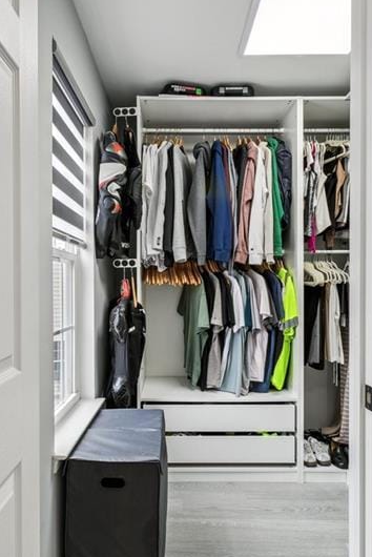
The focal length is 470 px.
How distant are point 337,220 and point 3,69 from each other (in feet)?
8.65

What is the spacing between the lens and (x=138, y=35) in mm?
2391

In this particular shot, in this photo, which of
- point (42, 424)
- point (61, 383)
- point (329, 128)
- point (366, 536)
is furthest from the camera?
point (329, 128)

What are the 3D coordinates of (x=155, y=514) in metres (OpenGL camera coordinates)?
(-0.11, -0.87, -1.69)

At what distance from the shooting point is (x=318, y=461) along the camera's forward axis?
2.91 m

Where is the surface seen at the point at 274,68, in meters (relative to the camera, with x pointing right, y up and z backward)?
(0.52, 1.23, -2.78)

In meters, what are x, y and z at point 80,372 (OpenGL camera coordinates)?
(-0.56, -0.50, -2.47)

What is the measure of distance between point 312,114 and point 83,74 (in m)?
1.64

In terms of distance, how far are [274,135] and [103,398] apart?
2.14 metres

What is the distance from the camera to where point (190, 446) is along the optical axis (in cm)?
290

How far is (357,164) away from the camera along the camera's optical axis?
108cm

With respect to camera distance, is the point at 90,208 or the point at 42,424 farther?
the point at 90,208

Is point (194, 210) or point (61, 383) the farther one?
point (194, 210)

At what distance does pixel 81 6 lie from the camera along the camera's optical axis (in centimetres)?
213

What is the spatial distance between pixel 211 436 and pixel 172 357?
0.76m

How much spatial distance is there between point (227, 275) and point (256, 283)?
0.65 feet

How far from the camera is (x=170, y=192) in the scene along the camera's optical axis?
9.62 ft

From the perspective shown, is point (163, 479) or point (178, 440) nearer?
point (163, 479)

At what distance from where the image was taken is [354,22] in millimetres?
1097

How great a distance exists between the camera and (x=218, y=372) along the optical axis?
302cm

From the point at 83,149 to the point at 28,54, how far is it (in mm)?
1602

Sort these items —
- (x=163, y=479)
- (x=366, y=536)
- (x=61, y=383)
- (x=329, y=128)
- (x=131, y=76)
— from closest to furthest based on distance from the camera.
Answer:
(x=366, y=536), (x=163, y=479), (x=61, y=383), (x=131, y=76), (x=329, y=128)

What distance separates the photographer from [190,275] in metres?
3.03
